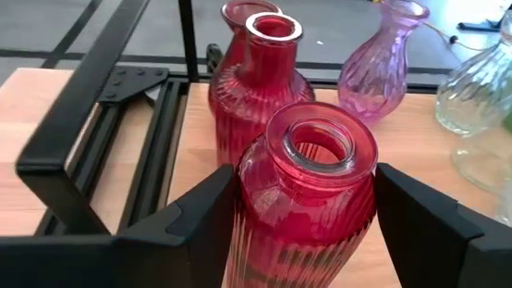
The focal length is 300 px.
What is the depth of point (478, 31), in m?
2.380
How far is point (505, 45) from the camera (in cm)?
24.4
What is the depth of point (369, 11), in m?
2.429
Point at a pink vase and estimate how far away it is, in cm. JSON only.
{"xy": [372, 78], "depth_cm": 25.4}
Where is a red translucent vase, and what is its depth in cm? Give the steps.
Location: (305, 207)
Edges: (241, 191), (374, 205)
Size in the image = sqrt((374 - 241)**2 + (205 - 191)**2) = 134 px
Actual size ~ 4.4 cm
Depth = focal length * actual size / size in the image = 300 * 4.4 / 134 = 9.9 cm
